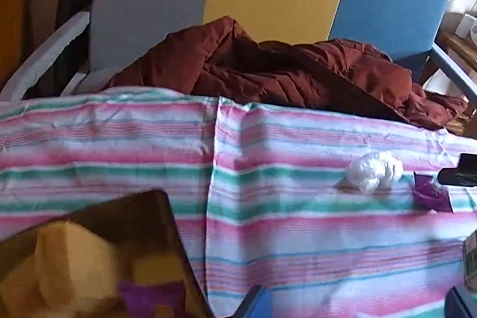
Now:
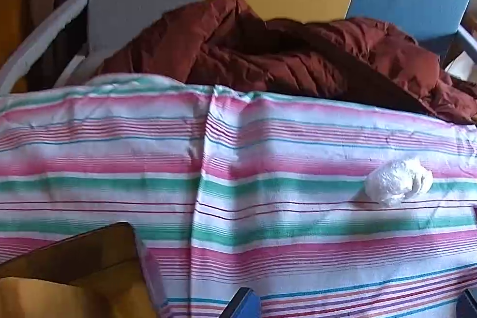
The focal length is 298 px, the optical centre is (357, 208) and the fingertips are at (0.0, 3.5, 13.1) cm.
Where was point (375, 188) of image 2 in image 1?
[354, 173]
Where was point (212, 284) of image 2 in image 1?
[223, 247]
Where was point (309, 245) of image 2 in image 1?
[302, 219]
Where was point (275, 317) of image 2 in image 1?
[275, 272]
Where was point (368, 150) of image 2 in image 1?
[349, 149]
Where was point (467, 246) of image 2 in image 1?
[437, 224]
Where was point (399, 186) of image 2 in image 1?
[374, 171]
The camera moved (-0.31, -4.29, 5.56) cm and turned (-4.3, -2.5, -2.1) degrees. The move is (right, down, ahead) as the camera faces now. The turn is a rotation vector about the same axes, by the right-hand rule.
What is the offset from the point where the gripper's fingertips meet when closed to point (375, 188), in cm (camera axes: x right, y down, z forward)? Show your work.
Same point in image 1: (354, 173)
Lens distortion: small
Without the rotation = (354, 173) rotated by (4.3, 2.5, 2.1) degrees = (369, 150)
Disparity in y = 150 − 188 = -38 px
Pixels from centre = 150 − 208 = -58 px
Depth = (focal length × move down − pixels from centre × move ahead) / disparity = (298 × (-4.29) − (-58) × 5.56) / (-38) = (-1278.42 − (-322.48)) / (-38) = -955.94 / (-38) = 25.2 cm
Right of the camera = (x − centre x) × depth / focal length = (375 − 357) × 25.2 / 298 = 1.5 cm
Down from the camera = (y − centre y) × depth / focal length = (188 − 208) × 25.2 / 298 = -1.7 cm
From the fingertips = (right, down, depth) − fingertips = (1.5, -1.7, 25.2) − (0.0, 3.5, 13.1) = (1.5, -5.2, 12.1) cm
If I closed now, would that point be between the fingertips? no
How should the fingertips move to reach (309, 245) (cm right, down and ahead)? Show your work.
Same point in image 1: (302, 219)
Lens distortion: small
Without the rotation = (302, 219) rotated by (4.3, 2.5, 2.1) degrees = (315, 195)
Disparity in y = 195 − 245 = -50 px
Pixels from centre = 195 − 208 = -13 px
Depth = (focal length × move down − pixels from centre × move ahead) / disparity = (298 × (-4.29) − (-13) × 5.56) / (-50) = (-1278.42 − (-72.28)) / (-50) = -1206.14 / (-50) = 24.1 cm
Right of the camera = (x − centre x) × depth / focal length = (309 − 357) × 24.1 / 298 = -3.9 cm
Down from the camera = (y − centre y) × depth / focal length = (245 − 208) × 24.1 / 298 = 3.0 cm
From the fingertips = (right, down, depth) − fingertips = (-3.9, 3.0, 24.1) − (0.0, 3.5, 13.1) = (-3.9, -0.5, 11.0) cm
If I closed now, would that point be between the fingertips? no
